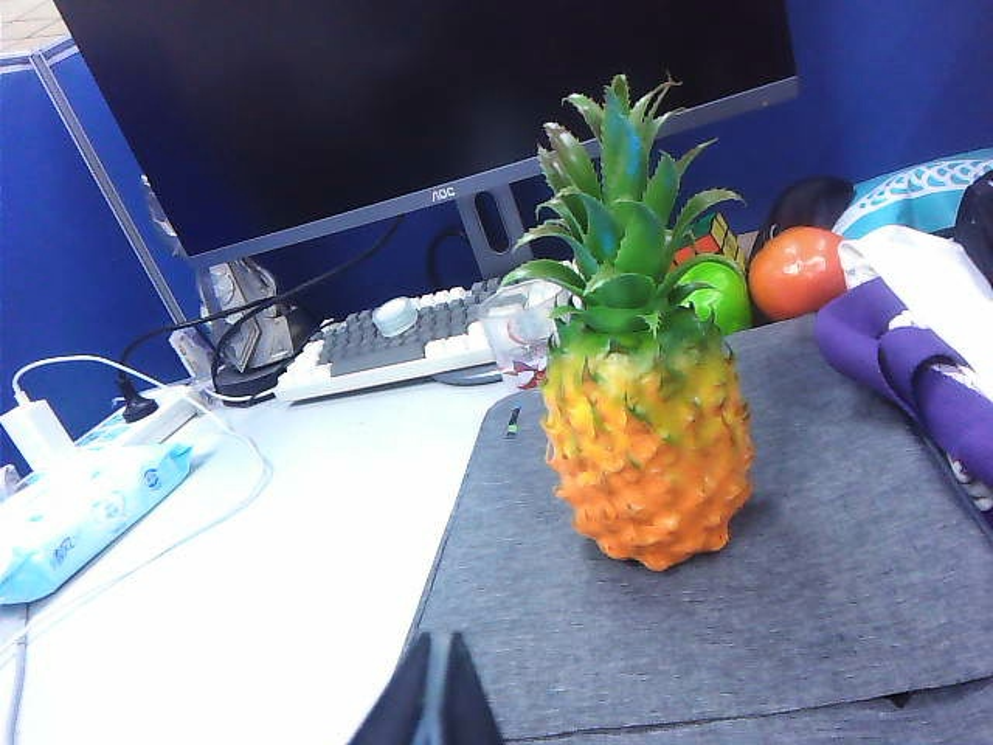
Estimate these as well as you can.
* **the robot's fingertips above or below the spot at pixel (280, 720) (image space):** Above
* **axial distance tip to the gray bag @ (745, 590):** 17 cm
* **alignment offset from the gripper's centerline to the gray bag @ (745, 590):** Right: 12 cm, down: 18 cm
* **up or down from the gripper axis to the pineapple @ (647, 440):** Down
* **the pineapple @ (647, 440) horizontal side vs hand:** Right
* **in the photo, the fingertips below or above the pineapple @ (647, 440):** Below
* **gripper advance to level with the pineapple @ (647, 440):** 19 cm
